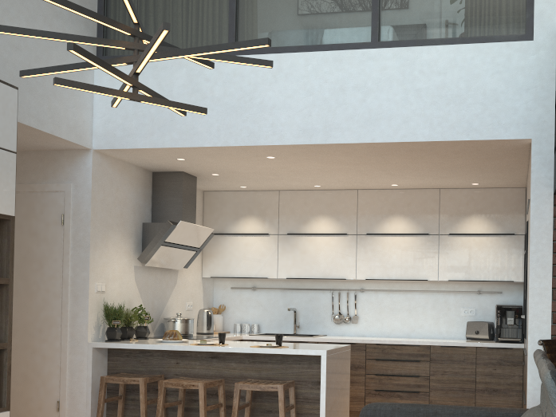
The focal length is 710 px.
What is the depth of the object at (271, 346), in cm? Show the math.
Edge pixels: (250, 345), (288, 347)
Actual size ≈ 29.3 cm
Size in pixels = √((288 − 250)² + (347 − 345)²) = 38 px
Distance from the camera = focal length × actual size ÷ size in pixels = 710 × 29.3 ÷ 38 = 547.4 cm
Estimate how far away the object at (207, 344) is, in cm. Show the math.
Edge pixels: (192, 344), (227, 345)
Actual size ≈ 28.1 cm
Size in pixels = √((227 − 192)² + (345 − 344)²) = 35 px
Distance from the camera = focal length × actual size ÷ size in pixels = 710 × 28.1 ÷ 35 = 570.0 cm
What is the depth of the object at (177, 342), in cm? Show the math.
Edge pixels: (159, 341), (189, 341)
Actual size ≈ 25.0 cm
Size in pixels = 189 − 159 = 30 px
Distance from the camera = focal length × actual size ÷ size in pixels = 710 × 25.0 ÷ 30 = 591.7 cm
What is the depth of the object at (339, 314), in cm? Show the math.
Edge pixels: (347, 291), (347, 323)
Actual size ≈ 35.2 cm
Size in pixels = 323 − 291 = 32 px
Distance from the camera = focal length × actual size ÷ size in pixels = 710 × 35.2 ÷ 32 = 781.0 cm
